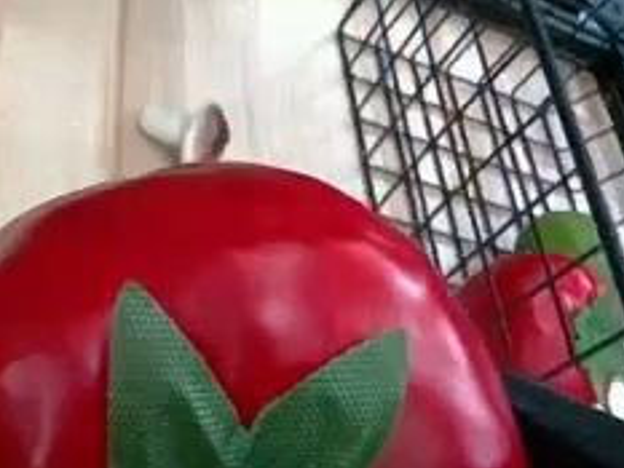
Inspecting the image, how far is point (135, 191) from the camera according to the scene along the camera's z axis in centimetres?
8.4

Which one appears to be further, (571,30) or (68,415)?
(571,30)

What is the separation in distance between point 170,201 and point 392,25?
1.430 ft

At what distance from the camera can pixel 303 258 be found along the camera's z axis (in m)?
0.08

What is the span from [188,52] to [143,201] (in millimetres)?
333

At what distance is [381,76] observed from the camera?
47.7cm

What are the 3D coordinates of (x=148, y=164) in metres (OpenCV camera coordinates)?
(-0.067, -0.029, 0.354)

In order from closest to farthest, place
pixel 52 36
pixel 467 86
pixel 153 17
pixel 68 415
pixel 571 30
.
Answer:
pixel 68 415 < pixel 52 36 < pixel 153 17 < pixel 467 86 < pixel 571 30

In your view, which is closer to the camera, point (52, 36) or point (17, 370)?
point (17, 370)

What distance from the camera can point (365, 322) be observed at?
0.08 meters

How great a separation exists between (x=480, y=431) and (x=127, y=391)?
0.105 feet

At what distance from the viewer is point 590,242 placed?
1.446 ft

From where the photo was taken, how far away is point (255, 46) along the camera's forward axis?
0.43 metres

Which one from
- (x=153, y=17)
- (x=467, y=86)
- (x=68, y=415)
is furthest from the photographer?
(x=467, y=86)

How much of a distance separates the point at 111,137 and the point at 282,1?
6.20 inches

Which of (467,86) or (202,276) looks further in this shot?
(467,86)

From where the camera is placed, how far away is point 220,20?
429 mm

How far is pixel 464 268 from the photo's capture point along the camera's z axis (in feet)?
1.45

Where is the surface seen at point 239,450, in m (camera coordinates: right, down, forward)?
(-0.006, 0.018, 0.073)

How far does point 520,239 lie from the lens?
0.46 metres

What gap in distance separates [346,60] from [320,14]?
0.03 m

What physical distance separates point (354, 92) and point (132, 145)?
147 mm

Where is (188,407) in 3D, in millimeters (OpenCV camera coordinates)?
(-10, 14, 71)
